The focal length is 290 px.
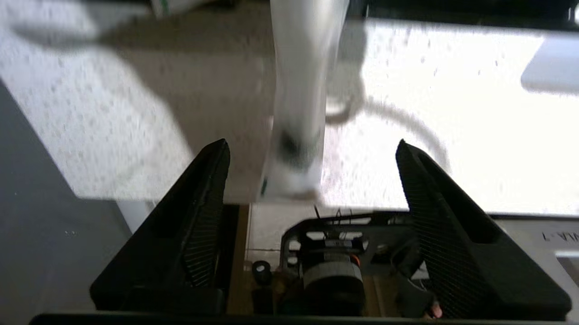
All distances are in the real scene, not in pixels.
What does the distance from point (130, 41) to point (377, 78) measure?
0.149m

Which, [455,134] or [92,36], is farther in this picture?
[455,134]

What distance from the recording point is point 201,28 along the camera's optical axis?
163 mm

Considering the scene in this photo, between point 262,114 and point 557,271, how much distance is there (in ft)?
1.497

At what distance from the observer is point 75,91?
7.39 inches

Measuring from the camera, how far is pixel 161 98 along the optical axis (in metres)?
0.193

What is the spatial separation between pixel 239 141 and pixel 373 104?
0.325 feet

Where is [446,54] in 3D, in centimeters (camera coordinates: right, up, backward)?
(9.6, 6.8, -18.0)

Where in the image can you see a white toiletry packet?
(298,99)

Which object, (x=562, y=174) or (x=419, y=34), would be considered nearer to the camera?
(x=419, y=34)

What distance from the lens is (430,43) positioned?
174 millimetres

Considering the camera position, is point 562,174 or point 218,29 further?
point 562,174

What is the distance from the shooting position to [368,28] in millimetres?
167

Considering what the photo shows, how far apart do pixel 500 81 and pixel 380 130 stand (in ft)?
0.270

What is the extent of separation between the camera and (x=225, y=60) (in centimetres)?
17.7

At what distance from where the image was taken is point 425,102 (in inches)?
8.00

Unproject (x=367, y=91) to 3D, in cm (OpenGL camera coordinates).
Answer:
(5.2, 4.9, -19.6)

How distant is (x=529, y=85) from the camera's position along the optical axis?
0.198 m
